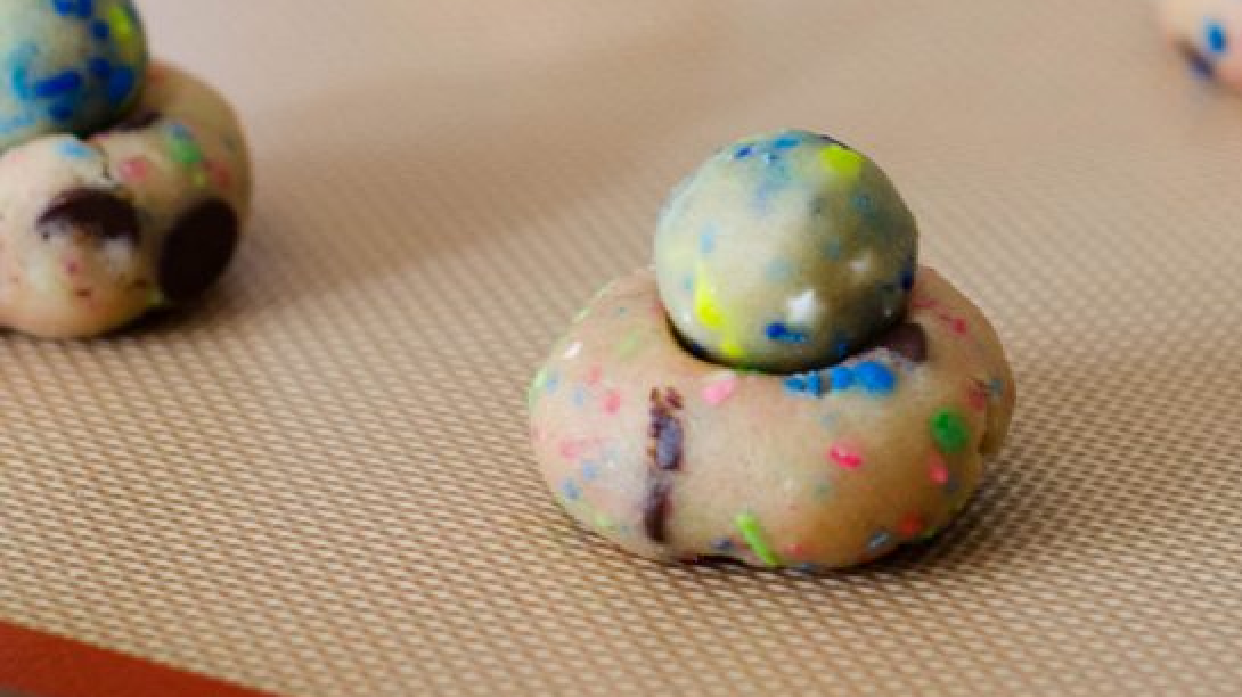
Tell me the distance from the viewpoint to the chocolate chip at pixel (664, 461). Depth: 41 cm.
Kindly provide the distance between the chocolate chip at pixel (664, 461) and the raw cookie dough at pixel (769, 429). Straight line: 1 cm.
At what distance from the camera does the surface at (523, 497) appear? The surface at (523, 497) sits about 43 cm away.
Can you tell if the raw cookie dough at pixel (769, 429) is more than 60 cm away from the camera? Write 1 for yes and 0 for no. 0
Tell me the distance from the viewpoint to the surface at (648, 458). 41 cm from the camera.
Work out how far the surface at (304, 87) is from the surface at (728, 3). Around 5 cm, point to point.
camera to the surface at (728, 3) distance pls I'd estimate 52 cm.
